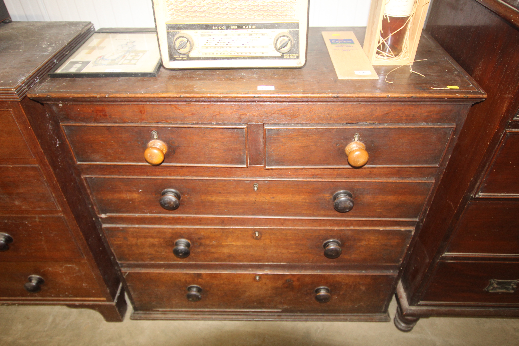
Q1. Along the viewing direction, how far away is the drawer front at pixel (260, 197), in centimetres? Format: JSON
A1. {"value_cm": 122.1}

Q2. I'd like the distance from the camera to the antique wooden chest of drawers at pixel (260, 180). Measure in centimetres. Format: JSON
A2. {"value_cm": 118.6}

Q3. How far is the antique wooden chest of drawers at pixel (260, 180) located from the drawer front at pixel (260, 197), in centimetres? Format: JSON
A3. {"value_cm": 6.0}

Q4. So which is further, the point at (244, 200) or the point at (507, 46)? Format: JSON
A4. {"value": "point at (244, 200)"}

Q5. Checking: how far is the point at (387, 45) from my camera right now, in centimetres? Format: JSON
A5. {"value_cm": 115.1}

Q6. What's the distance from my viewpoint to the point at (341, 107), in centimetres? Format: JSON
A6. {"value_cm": 106.1}

